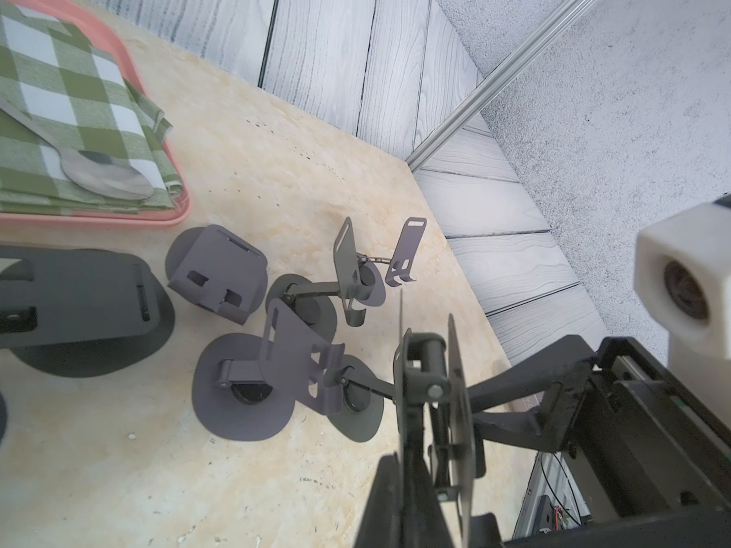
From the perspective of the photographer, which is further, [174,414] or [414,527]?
[174,414]

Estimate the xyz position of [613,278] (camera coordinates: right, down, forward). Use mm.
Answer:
(521, 8, 597)

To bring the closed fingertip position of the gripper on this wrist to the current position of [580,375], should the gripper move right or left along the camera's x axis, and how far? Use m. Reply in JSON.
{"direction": "right", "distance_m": 0.088}

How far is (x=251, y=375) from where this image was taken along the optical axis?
239mm

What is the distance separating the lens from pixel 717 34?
498mm

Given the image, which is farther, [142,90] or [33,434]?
[142,90]

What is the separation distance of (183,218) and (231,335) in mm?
103

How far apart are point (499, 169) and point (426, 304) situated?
15.87 inches

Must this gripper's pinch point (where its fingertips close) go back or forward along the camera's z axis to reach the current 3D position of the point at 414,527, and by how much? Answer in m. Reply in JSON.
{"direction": "back", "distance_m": 0.031}

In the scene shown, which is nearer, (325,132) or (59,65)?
(59,65)

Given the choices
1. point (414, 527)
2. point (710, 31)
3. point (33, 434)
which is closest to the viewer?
point (414, 527)

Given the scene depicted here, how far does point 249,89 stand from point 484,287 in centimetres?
60.1

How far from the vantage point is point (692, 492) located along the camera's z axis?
3.37 inches

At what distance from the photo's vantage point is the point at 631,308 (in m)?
0.581

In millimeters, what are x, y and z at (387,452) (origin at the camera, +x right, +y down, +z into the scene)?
(24, 177, 314)

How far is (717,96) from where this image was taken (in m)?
0.501

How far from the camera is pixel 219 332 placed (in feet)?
0.856

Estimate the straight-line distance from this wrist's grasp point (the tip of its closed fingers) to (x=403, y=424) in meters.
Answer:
0.019

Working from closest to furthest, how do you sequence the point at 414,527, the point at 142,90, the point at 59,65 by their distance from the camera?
1. the point at 414,527
2. the point at 59,65
3. the point at 142,90

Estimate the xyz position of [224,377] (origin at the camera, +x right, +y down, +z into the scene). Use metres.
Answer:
(-0.103, 0.072, 0.234)

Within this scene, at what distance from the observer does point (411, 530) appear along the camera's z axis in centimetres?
6.1

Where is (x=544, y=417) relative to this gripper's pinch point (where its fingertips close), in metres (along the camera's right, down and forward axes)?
(0.083, 0.013, 0.054)

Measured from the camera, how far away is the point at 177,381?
0.732 feet

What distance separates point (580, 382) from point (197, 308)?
0.266 meters

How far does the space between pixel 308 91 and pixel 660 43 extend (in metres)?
0.658

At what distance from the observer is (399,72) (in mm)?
625

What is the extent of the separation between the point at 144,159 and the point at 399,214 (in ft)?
1.473
